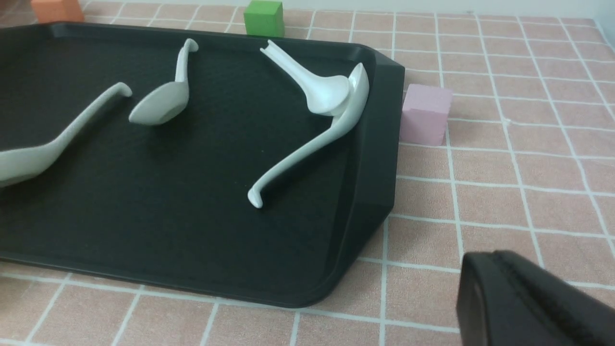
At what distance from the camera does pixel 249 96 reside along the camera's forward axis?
0.389 m

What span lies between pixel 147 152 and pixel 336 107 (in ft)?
0.495

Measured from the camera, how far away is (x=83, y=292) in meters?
0.255

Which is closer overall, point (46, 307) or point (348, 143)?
point (46, 307)

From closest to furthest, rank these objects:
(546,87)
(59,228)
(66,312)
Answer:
1. (66,312)
2. (59,228)
3. (546,87)

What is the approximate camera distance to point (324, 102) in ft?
1.147

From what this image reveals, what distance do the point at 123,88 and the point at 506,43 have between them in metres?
0.378

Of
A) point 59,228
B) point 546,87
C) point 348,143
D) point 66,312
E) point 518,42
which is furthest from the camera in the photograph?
point 518,42

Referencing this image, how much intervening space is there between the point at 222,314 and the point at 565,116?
1.033 ft

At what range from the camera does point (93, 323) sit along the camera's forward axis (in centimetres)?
24.1

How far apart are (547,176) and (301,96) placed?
205mm

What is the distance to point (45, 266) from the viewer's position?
0.258 meters

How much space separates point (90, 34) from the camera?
18.54 inches

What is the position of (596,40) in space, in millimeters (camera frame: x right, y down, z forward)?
(300, -142, 452)

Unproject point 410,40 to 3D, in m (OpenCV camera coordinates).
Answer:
(0.108, -0.143, 0.459)

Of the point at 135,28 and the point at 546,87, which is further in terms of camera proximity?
the point at 135,28

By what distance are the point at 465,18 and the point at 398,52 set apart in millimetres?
112

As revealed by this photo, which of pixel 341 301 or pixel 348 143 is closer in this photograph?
pixel 341 301

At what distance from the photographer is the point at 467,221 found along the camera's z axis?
28.7 cm

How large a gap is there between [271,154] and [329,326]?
144 mm

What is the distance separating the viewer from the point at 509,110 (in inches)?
14.60

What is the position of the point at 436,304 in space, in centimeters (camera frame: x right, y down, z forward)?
(3.4, 3.3, 11.4)

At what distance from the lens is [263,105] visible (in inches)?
14.94
